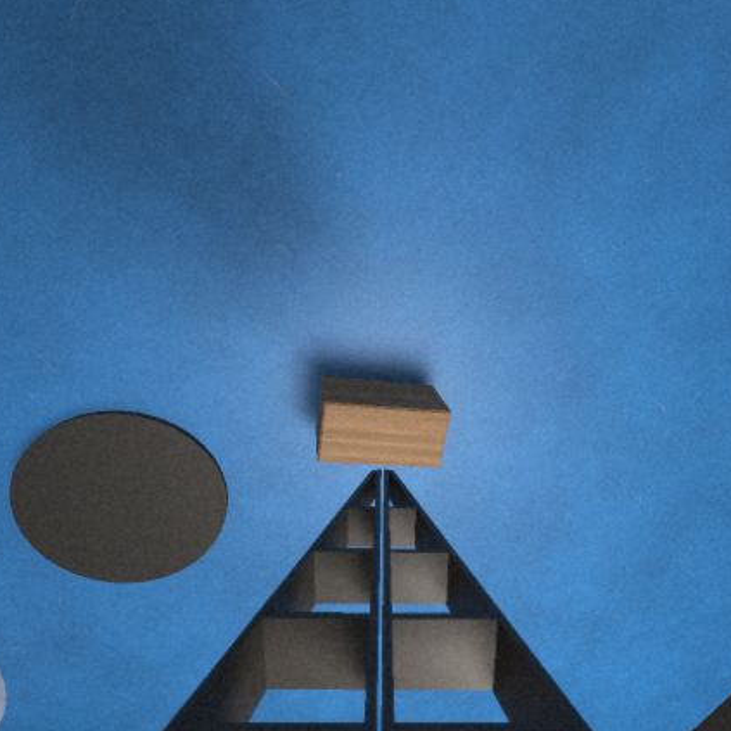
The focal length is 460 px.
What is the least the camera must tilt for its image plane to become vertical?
roughly 70°
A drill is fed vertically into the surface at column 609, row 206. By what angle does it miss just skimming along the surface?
roughly 90°
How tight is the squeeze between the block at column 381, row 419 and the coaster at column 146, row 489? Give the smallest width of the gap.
roughly 53 millimeters
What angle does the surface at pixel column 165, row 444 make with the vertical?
roughly 90°
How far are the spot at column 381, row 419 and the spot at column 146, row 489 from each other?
roughly 128 millimeters
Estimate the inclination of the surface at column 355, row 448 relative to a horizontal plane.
roughly 0°
